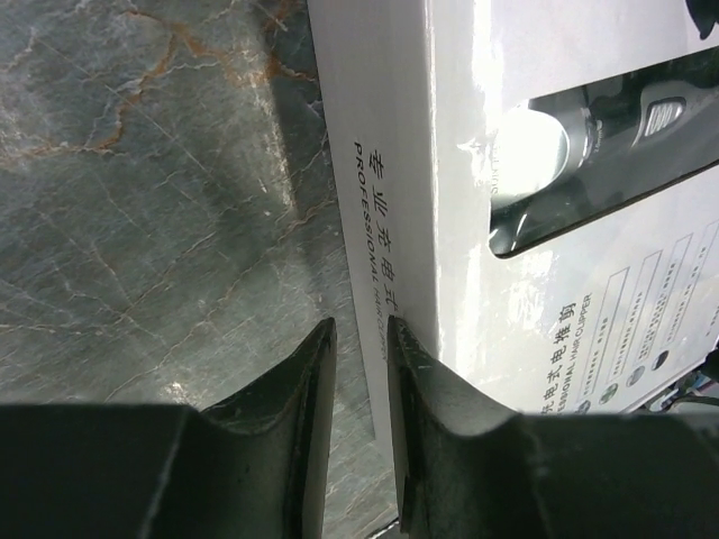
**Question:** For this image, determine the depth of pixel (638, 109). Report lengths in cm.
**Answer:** Roughly 14.0 cm.

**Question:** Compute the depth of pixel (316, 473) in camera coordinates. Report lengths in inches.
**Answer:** About 4.3 in from the camera.

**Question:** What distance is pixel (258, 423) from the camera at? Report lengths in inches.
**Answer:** About 2.5 in from the camera.

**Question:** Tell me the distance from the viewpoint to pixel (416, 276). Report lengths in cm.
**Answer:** It's 12.5 cm away.

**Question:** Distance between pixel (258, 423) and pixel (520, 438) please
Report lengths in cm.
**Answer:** Roughly 4.1 cm.

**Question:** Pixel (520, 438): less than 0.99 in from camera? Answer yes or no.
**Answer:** No

